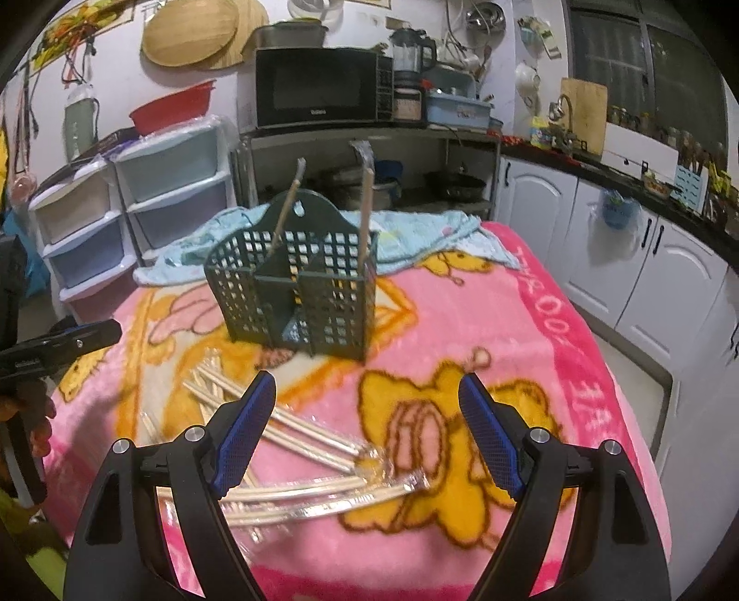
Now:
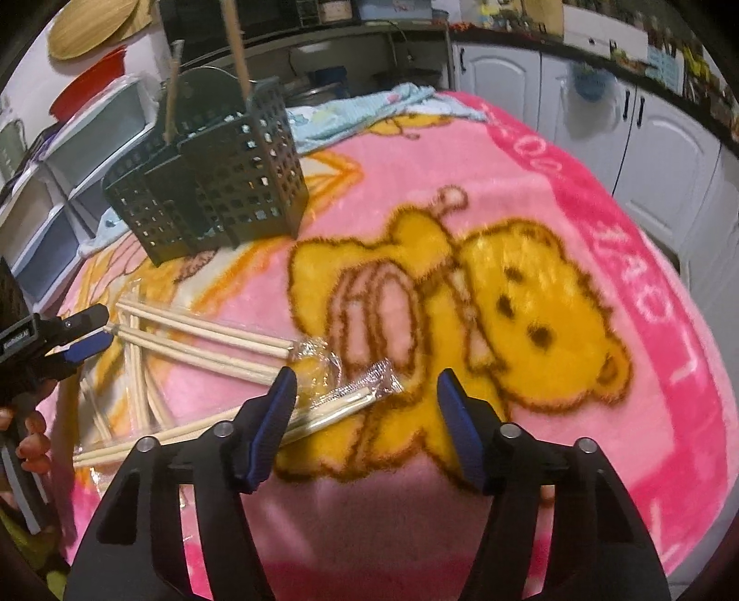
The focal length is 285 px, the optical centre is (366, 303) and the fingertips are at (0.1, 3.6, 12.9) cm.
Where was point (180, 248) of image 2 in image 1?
[261, 337]
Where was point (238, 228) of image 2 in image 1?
[320, 344]
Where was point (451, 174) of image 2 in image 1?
[484, 331]
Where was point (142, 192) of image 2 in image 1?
[247, 290]
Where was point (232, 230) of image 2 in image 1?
[314, 344]
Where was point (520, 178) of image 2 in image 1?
[533, 342]
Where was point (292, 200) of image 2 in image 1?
[367, 335]
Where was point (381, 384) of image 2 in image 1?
[416, 481]
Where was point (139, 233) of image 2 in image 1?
[227, 313]
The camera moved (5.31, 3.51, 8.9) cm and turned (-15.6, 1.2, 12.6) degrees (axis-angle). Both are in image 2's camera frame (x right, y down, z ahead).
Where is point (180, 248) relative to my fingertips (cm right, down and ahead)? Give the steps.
Match in image 1: (261, 337)
Lens distortion: too large to triangulate
Estimated depth: about 23.0 cm
Right of the camera: about -18.2 cm
Down from the camera: about -5.4 cm
From the fingertips = (right, down, depth) - fingertips = (-18.2, -5.4, 23.0) - (0.1, 3.6, 12.9) = (-18.3, -9.0, 10.1) cm
Would closing now pinch that exact spot? no
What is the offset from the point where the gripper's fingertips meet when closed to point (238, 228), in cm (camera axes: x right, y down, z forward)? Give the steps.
Match in image 1: (320, 344)
Lens distortion: too large to triangulate
Estimated depth: about 21.5 cm
Right of the camera: about -10.7 cm
Down from the camera: about -6.3 cm
From the fingertips = (right, down, depth) - fingertips = (-10.7, -6.3, 21.5) - (0.1, 3.6, 12.9) = (-10.8, -9.9, 8.6) cm
Would closing now pinch that exact spot? no
